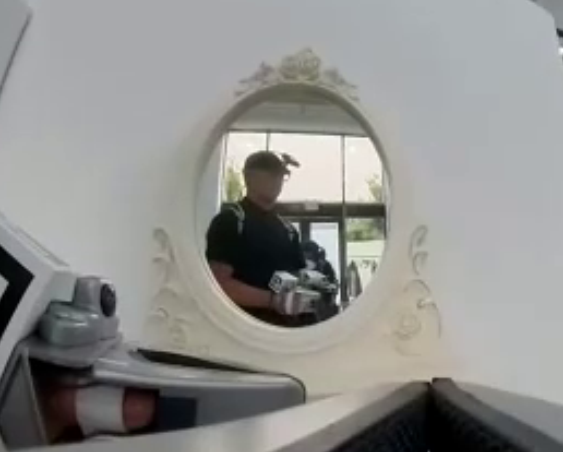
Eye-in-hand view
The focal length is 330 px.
<question>What depth does the camera see the surface at (424,79) at?</question>
<answer>0.798 meters.</answer>
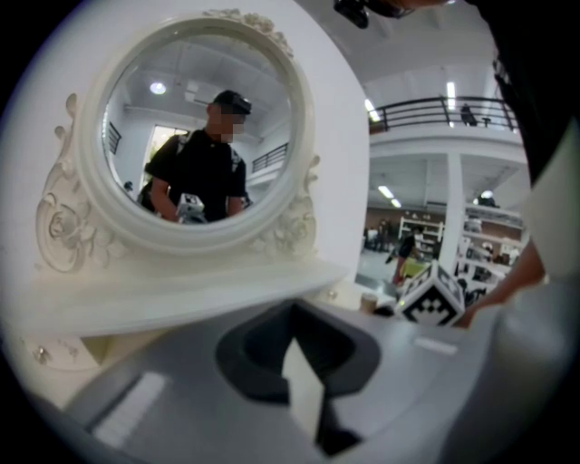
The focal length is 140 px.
<question>What depth does the camera see the surface at (295,211) at?</question>
<answer>0.365 meters.</answer>
